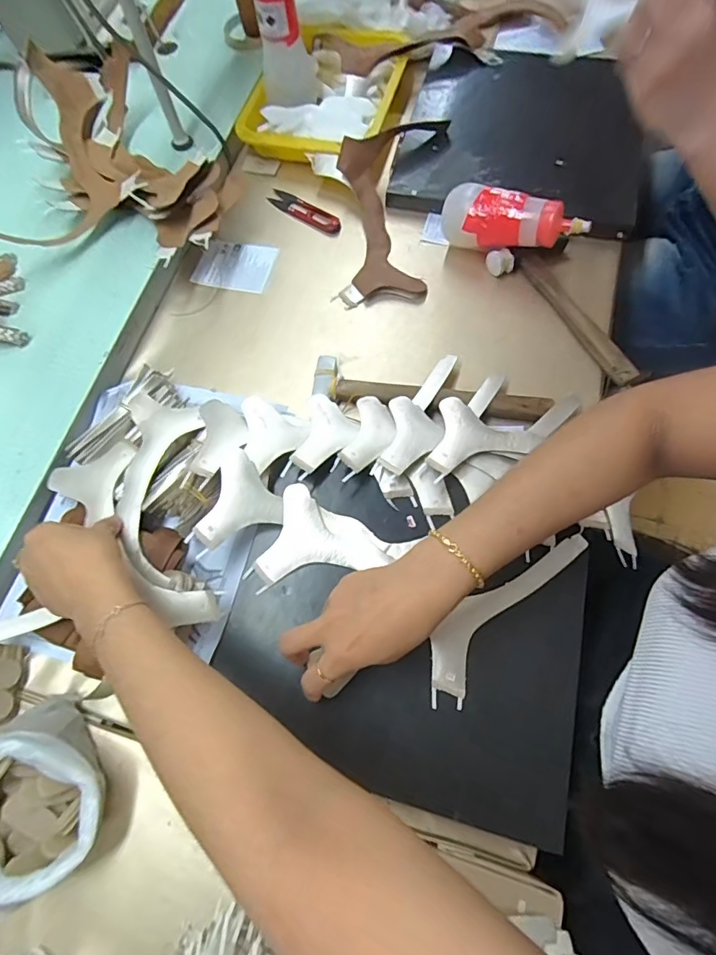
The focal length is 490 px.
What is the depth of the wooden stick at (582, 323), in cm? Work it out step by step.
Edges: (519, 255), (630, 384)
Real size ≈ 19.1 cm
Apparent size = sqrt((630 - 519)^2 + (384 - 255)^2) = 170 px
Distance = focal length * real size / apparent size = 490 * 19.1 / 170 = 55.1 cm
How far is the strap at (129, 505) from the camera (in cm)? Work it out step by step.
Edges: (151, 398), (171, 626)
Real size ≈ 22.2 cm
Apparent size = sqrt((171 - 151)^2 + (626 - 398)^2) = 229 px
Distance = focal length * real size / apparent size = 490 * 22.2 / 229 = 47.5 cm
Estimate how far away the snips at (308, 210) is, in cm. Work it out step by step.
Edges: (269, 196), (339, 233)
Real size ≈ 10.4 cm
Apparent size = sqrt((339 - 269)^2 + (233 - 196)^2) = 79 px
Distance = focal length * real size / apparent size = 490 * 10.4 / 79 = 64.5 cm
